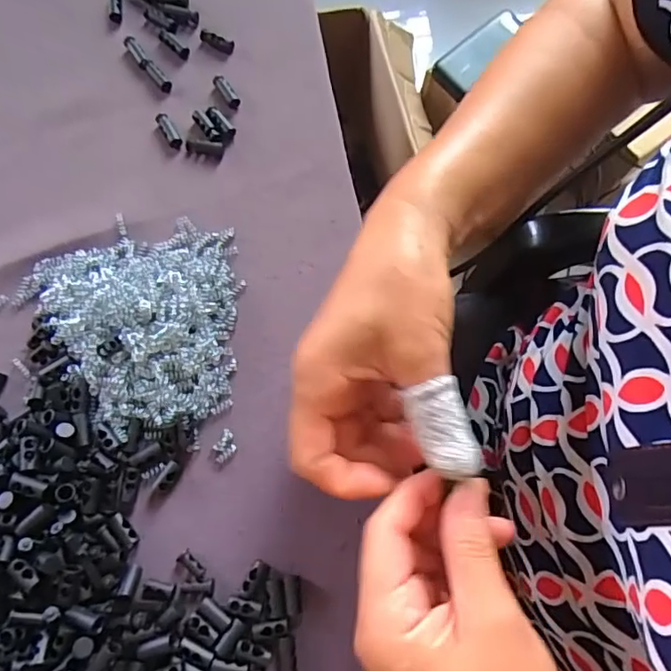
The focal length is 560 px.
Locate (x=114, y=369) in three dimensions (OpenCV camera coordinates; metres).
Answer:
(-0.123, 0.019, 0.309)

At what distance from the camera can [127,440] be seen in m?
0.31

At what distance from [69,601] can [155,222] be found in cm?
21.9

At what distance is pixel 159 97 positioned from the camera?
0.39 m

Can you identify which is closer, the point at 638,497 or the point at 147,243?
the point at 638,497

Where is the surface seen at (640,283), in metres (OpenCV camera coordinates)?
(0.125, -0.021, 0.228)

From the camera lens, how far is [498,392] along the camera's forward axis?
1.336 ft

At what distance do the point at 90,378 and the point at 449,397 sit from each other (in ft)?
0.65

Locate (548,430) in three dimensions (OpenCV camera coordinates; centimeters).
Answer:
(11.3, 5.0, 29.5)

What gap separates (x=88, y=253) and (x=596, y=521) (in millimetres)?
317

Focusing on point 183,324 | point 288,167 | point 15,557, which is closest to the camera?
point 15,557

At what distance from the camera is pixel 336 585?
0.29m

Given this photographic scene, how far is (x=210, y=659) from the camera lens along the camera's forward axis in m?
0.28

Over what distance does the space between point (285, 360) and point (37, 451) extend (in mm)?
138

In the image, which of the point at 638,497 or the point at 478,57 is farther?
the point at 478,57

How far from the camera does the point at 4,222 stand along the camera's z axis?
357 mm

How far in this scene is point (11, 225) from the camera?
0.36 m

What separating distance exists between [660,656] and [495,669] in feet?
0.19

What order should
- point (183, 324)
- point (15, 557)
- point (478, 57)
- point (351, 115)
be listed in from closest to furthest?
point (15, 557), point (183, 324), point (478, 57), point (351, 115)

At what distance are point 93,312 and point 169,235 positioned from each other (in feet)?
0.23

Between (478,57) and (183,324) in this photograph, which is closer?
(183,324)

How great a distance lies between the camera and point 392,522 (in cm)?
23.7

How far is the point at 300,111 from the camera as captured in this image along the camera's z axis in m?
0.38
